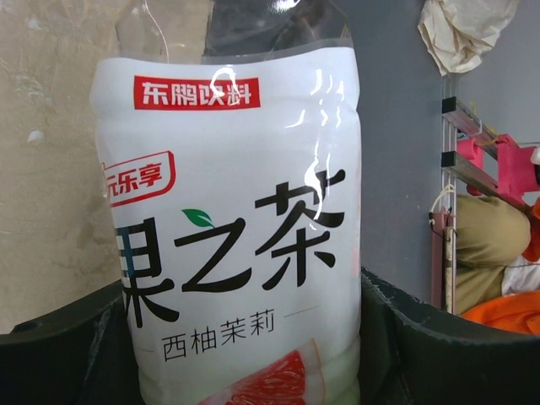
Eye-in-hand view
Range to point (x=321, y=188)? Give it in centimeters.
The depth is 7.6 cm.

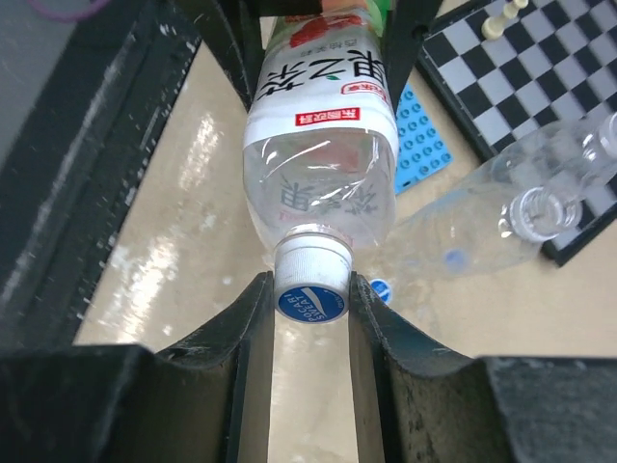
Range to point (x=80, y=336)? Give it in centimeters.
The depth is 33.2 cm.

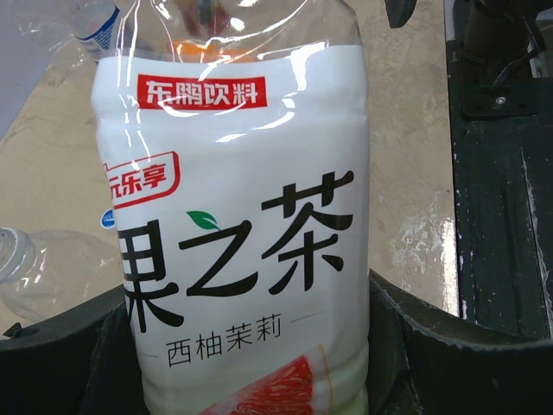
Range to point (x=217, y=90)? Give it in centimeters.
The depth is 7.0 cm.

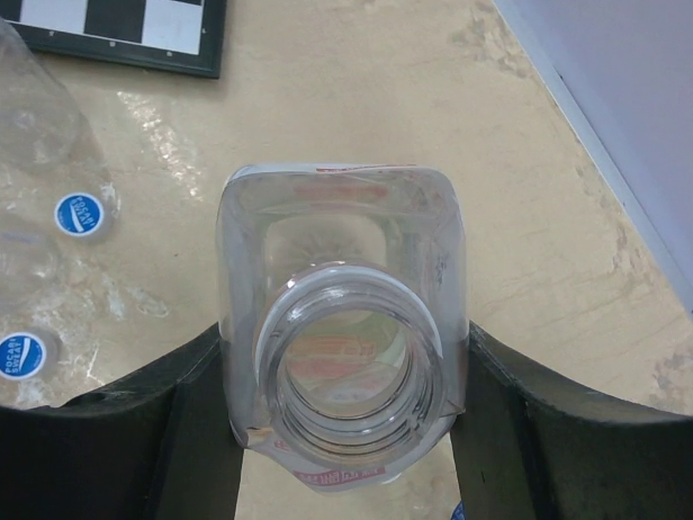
Range to point (x=165, y=9)? Give it in centimeters.
The depth is 30.0 cm.

